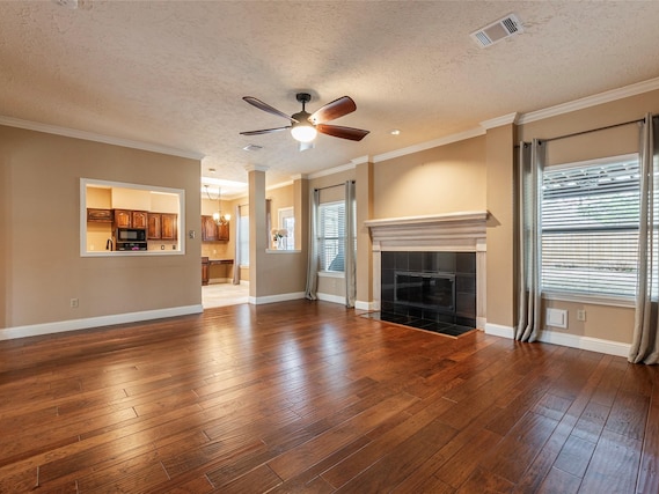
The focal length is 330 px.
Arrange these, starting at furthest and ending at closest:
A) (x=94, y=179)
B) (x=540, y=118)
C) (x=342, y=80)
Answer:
(x=94, y=179), (x=540, y=118), (x=342, y=80)

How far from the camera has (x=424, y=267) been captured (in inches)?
213

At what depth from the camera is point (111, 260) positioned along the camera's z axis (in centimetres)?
505

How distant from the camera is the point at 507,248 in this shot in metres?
4.27

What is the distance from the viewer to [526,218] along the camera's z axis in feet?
13.5

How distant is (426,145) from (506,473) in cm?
459

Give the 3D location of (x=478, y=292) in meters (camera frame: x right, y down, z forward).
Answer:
(2.13, 0.64, 4.74)

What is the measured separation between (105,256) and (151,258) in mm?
625

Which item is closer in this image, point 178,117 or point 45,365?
point 45,365

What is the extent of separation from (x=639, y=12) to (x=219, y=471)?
13.2ft

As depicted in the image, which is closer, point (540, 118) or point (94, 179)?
point (540, 118)

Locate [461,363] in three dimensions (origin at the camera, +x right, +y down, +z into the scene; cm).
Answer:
(132, 117, 331)

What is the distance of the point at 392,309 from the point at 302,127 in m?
3.70

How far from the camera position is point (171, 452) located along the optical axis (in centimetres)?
192

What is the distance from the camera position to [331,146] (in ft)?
18.0

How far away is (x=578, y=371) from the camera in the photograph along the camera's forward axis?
10.2ft

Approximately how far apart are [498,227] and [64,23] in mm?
4796

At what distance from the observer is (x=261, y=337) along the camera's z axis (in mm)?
4311

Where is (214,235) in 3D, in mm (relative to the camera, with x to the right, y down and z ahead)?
(-3708, -375, 10736)

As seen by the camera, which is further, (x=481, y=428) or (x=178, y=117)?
(x=178, y=117)

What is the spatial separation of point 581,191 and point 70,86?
5.61 meters

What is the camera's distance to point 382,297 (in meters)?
6.03

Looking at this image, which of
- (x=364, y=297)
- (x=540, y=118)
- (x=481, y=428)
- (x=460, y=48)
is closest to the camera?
(x=481, y=428)
